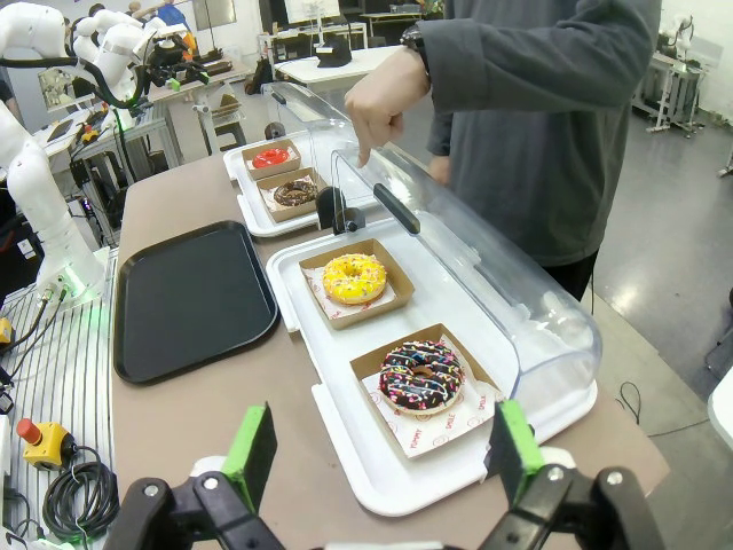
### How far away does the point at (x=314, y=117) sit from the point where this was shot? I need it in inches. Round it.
27 inches

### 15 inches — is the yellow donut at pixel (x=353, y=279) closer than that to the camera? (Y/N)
N

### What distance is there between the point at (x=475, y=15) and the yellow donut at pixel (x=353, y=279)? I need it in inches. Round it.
17 inches

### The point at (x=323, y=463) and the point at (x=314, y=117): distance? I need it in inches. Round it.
22 inches

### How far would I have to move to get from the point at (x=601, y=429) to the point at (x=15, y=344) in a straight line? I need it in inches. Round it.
46 inches

